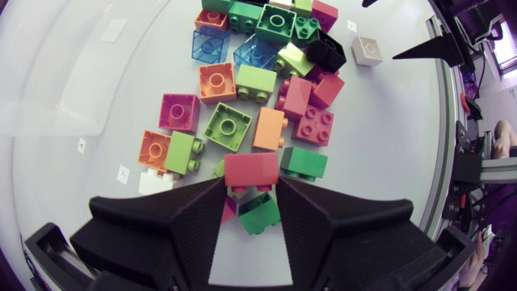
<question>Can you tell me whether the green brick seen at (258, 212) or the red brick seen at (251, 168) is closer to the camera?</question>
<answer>the red brick</answer>
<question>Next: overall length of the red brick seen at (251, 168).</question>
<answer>3.1 centimeters</answer>
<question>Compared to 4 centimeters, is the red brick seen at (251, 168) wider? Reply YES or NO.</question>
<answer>NO</answer>
